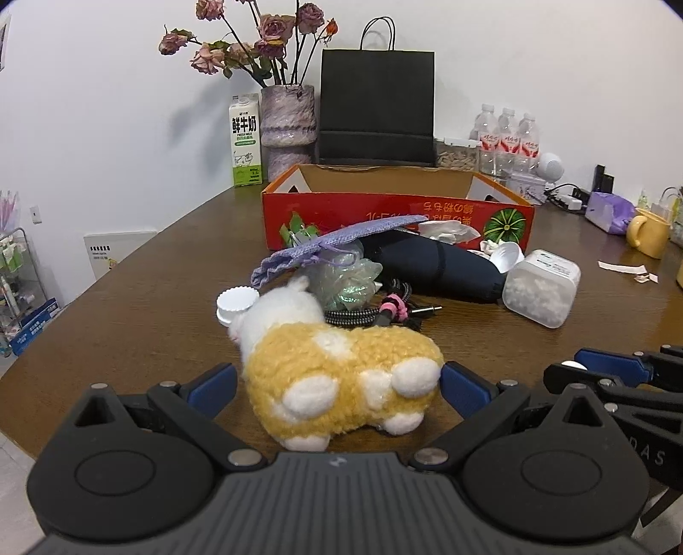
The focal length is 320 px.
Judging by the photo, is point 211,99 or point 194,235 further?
point 211,99

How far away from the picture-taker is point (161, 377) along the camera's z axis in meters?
0.199

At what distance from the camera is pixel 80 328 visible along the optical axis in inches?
9.42

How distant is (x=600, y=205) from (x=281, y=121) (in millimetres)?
753

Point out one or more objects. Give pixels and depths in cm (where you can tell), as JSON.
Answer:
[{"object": "red box", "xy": [397, 209]}, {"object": "plush toy", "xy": [342, 375], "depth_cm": 13.2}]

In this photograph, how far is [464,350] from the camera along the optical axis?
0.222 m

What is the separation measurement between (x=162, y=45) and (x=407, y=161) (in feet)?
2.095

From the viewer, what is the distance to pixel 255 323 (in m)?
0.160

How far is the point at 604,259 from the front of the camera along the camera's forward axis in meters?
0.381

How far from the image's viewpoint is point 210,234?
0.445 metres

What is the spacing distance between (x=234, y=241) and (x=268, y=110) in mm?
408

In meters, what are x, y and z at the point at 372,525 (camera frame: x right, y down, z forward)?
(0.006, 0.039, 0.041)

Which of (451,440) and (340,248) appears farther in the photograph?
(340,248)

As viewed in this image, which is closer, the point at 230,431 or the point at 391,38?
the point at 230,431

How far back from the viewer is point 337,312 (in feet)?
0.786

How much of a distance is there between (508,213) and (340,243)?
243mm

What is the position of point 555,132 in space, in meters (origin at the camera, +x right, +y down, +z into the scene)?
(0.615, -0.434, 0.671)

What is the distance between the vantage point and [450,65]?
0.636m
